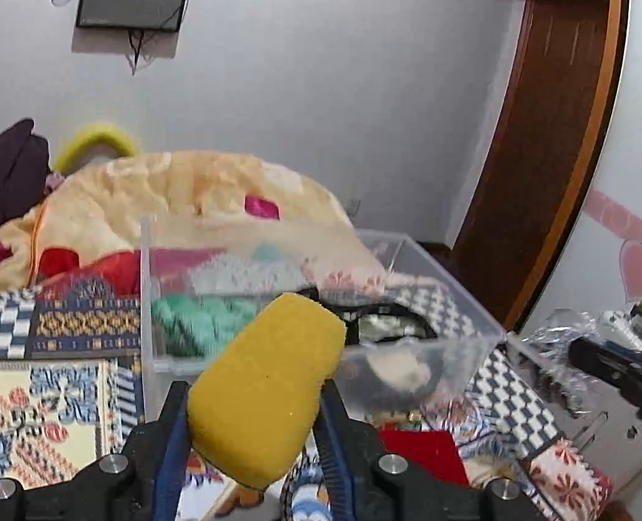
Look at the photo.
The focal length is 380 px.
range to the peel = not in this picture
